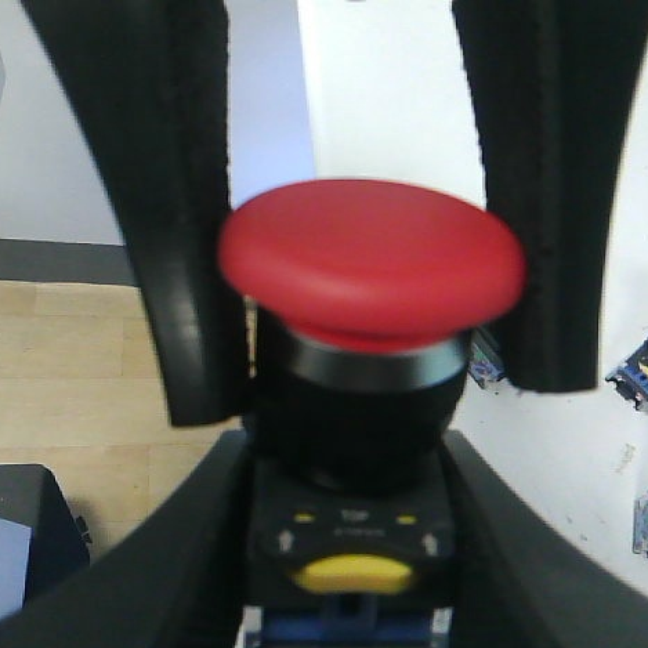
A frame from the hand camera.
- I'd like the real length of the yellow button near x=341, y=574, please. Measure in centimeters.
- 1.5 cm, roughly.
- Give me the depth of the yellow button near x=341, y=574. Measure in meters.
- Roughly 0.086 m.
